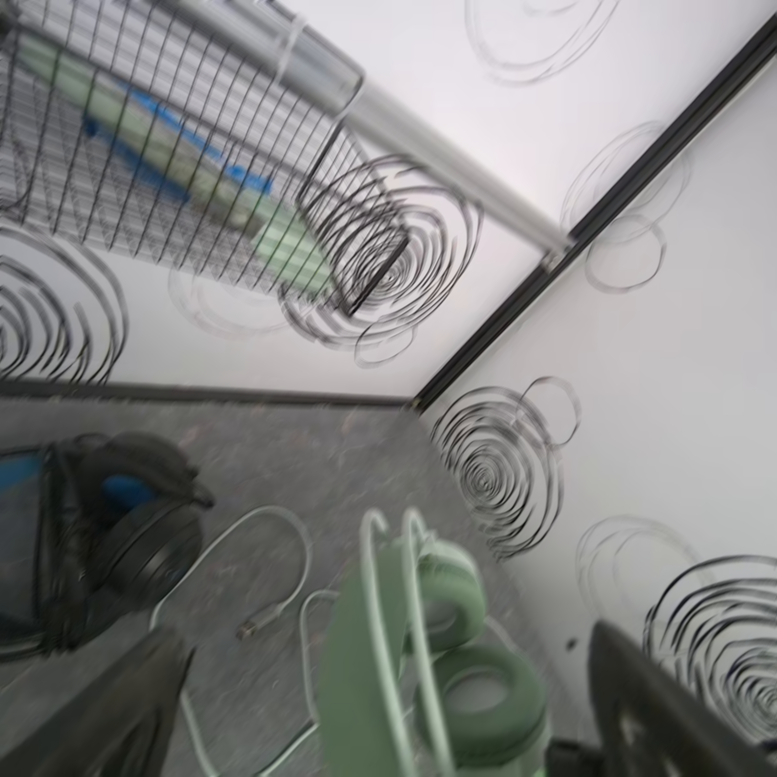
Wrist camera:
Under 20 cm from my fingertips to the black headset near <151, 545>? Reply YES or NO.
NO.
